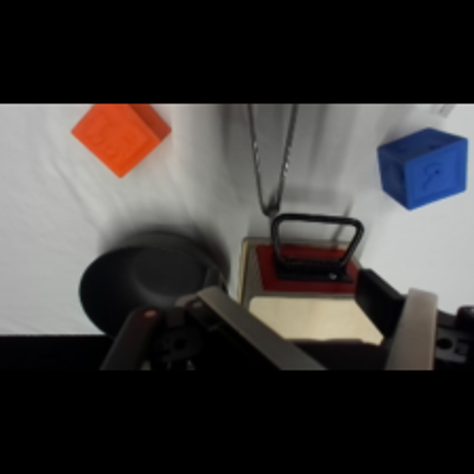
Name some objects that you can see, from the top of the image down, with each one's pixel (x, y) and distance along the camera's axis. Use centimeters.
orange block: [119, 136]; 22.7 cm
blue block: [422, 168]; 25.0 cm
metal tongs: [271, 208]; 31.5 cm
black bowl: [155, 269]; 36.0 cm

